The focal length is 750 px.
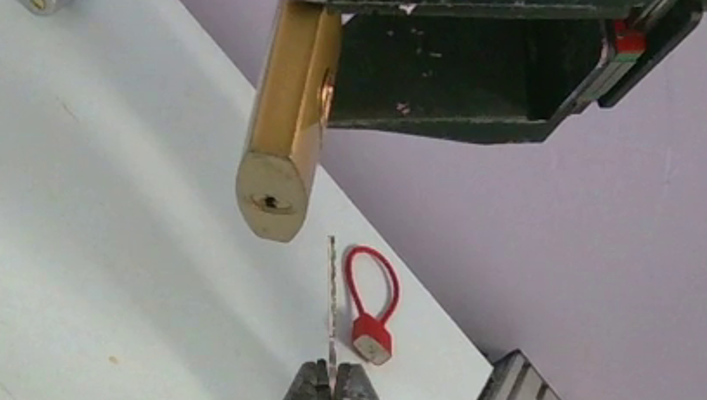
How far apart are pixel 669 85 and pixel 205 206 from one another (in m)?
0.41

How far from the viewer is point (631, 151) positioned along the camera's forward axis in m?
0.69

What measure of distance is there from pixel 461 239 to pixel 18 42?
448mm

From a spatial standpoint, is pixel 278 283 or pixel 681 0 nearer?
pixel 681 0

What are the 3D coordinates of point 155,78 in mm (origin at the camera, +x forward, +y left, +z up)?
(653, 170, 103)

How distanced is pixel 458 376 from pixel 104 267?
350 millimetres

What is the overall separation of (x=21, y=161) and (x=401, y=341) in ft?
1.12

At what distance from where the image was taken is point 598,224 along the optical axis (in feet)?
2.36

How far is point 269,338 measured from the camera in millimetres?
537

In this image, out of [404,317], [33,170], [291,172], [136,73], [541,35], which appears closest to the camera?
[291,172]

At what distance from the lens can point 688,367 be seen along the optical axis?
71.9cm

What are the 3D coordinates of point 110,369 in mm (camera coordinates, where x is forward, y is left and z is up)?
(424, 142, -99)

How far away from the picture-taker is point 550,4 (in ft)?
0.54

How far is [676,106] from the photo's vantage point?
0.67 metres

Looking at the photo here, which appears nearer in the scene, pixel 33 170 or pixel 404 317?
pixel 33 170

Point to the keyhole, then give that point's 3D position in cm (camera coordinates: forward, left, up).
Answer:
(265, 201), at (17.1, 2.0, -0.1)

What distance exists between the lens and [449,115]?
21.9 centimetres

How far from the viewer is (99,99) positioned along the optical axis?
1.907ft

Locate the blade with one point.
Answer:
[333,303]
